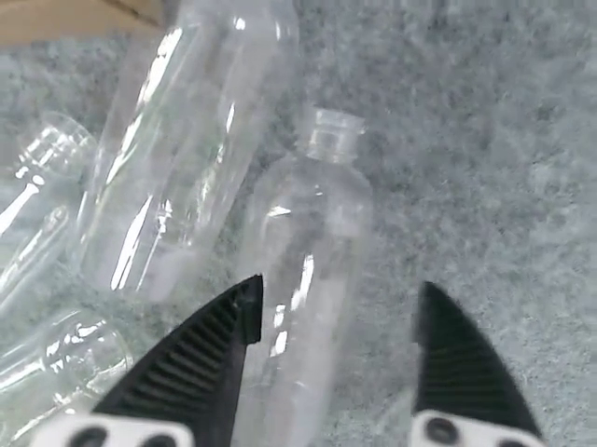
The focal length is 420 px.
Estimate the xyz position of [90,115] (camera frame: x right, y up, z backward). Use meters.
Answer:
(-0.071, 0.037, -0.147)

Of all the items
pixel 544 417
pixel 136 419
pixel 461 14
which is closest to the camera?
pixel 136 419

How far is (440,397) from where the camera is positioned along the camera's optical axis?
0.08 meters

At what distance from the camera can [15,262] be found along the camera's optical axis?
16.3cm

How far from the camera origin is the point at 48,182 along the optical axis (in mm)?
154

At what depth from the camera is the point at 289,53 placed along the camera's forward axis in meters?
0.14

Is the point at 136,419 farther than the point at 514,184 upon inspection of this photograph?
No

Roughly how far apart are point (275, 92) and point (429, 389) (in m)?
0.10

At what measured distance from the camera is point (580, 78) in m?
0.14

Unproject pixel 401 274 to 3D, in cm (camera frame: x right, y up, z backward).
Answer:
(4.2, -2.1, -16.8)

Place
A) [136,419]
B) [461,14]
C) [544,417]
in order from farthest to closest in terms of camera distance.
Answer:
[544,417] > [461,14] > [136,419]

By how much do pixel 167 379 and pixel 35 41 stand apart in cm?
11.9

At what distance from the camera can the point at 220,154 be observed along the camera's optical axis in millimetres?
151

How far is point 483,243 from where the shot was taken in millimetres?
164

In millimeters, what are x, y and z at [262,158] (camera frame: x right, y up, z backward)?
(-12, 23, -152)

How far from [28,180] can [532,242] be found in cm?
19.0

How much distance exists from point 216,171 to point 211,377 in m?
0.08

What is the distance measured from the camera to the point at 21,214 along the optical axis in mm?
158

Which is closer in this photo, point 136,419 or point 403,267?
point 136,419

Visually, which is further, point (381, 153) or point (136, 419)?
point (381, 153)

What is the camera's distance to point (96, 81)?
0.472 feet

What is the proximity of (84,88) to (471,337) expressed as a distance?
142mm

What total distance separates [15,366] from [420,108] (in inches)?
7.55
